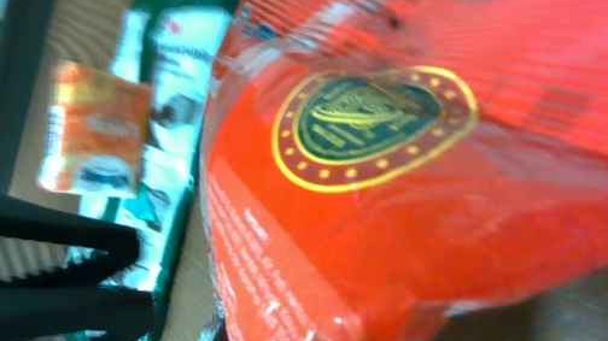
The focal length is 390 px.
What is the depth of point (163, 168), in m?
0.235
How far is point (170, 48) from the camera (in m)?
0.241
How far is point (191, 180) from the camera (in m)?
0.230
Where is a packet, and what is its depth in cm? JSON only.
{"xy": [99, 109], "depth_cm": 22.4}
